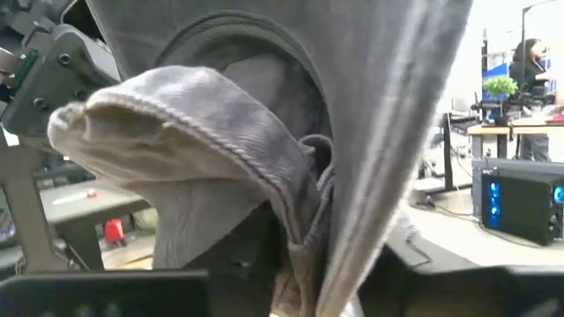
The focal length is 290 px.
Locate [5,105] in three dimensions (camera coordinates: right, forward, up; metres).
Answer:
(-0.146, 0.147, 0.028)

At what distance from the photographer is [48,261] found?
48.1cm

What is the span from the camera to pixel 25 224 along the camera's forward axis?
45.4cm

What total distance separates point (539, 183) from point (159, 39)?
284.1cm

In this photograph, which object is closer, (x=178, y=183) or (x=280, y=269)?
(x=280, y=269)

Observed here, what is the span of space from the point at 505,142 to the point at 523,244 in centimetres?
94.6

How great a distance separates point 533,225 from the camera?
223.1 centimetres

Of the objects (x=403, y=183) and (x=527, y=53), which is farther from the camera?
(x=527, y=53)

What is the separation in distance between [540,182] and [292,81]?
2800 mm

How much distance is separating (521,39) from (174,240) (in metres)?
3.92

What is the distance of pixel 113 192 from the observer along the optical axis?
1058mm

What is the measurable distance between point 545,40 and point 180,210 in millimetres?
3928

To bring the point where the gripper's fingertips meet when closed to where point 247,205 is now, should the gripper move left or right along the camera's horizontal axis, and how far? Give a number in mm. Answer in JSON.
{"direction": "left", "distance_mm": 26}

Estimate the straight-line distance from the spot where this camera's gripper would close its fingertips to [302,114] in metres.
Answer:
0.04

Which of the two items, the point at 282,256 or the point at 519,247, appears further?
the point at 519,247

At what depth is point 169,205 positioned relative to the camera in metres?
0.12

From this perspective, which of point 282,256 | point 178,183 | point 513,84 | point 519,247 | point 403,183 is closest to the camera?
point 403,183

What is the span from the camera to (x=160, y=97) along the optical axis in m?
0.08

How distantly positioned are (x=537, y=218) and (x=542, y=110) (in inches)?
40.83

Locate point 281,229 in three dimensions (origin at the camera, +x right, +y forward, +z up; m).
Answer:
(-0.002, 0.091, -0.022)

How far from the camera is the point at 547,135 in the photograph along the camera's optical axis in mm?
2478

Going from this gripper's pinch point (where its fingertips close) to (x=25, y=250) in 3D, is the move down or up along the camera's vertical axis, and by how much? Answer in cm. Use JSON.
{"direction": "down", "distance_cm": 13.1}

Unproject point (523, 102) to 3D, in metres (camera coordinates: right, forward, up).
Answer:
(2.214, 2.631, 0.523)

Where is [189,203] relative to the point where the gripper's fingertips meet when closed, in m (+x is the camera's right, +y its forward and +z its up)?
(-0.051, 0.011, -0.001)

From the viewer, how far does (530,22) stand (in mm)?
2865

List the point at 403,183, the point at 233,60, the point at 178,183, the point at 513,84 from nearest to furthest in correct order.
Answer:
1. the point at 403,183
2. the point at 178,183
3. the point at 233,60
4. the point at 513,84

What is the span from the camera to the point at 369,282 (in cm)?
7.7
